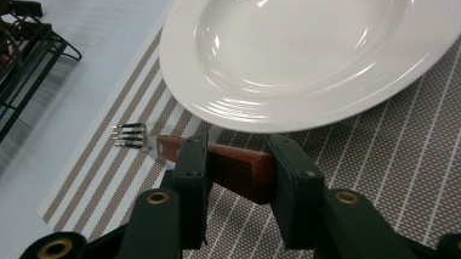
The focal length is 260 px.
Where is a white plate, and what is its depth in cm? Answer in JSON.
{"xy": [316, 49], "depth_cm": 19.7}
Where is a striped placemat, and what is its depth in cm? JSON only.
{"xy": [383, 170], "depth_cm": 15.5}
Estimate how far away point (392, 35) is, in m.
0.157
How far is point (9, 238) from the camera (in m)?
0.266
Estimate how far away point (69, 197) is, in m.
0.253
